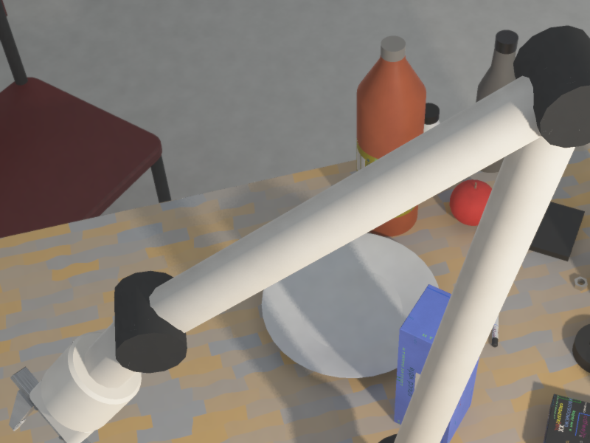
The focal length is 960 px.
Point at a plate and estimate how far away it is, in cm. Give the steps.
Pixel: (347, 307)
Endpoints: (285, 353), (431, 272)
Size in the image = sqrt((431 - 285)**2 + (353 - 272)**2) = 167 px
True size ~ 23.0 cm
Depth = focal length * true size / size in the image = 960 * 23.0 / 167 = 132.2 cm
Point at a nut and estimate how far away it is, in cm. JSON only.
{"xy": [580, 280], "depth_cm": 129.6}
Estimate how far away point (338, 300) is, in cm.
129.4
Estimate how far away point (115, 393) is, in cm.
78.9
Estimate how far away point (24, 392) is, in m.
0.850
